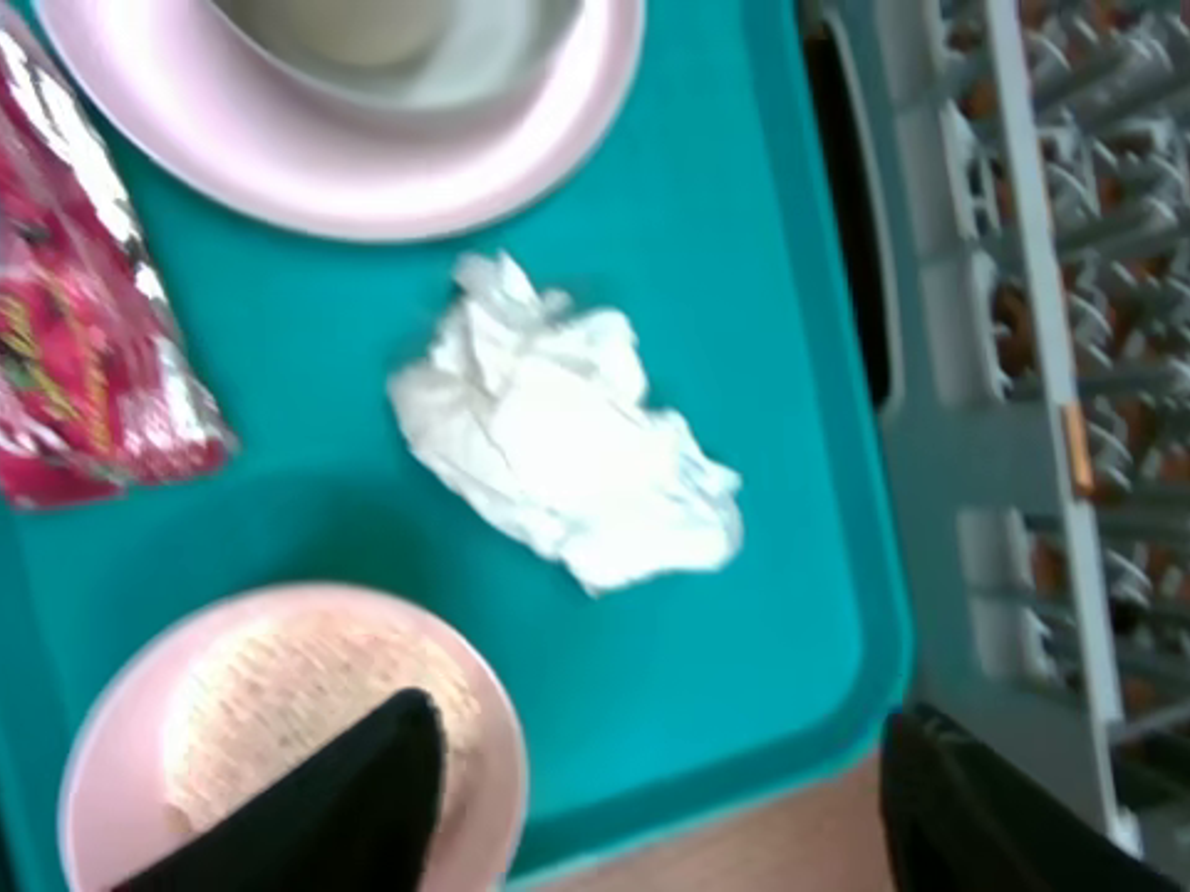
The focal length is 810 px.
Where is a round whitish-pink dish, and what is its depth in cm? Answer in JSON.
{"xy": [326, 174], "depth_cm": 26.2}
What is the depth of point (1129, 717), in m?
0.350
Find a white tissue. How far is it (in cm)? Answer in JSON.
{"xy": [583, 472], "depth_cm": 25.6}
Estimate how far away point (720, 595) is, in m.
0.310
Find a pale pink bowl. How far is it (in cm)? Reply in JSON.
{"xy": [122, 833], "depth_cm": 22.5}
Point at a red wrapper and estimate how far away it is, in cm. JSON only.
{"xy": [105, 422], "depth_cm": 24.1}
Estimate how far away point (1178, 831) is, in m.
0.277
